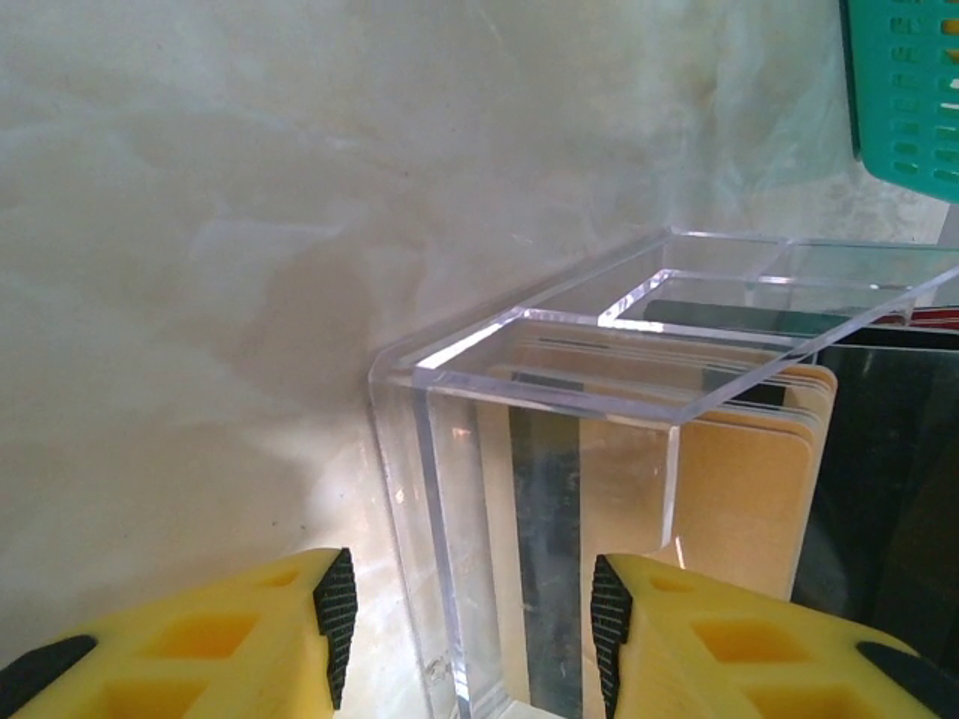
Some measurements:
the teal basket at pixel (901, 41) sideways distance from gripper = 132 mm right
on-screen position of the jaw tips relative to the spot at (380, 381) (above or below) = below
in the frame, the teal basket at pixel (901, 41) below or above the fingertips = above
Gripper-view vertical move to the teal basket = up
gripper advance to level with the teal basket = 139 mm
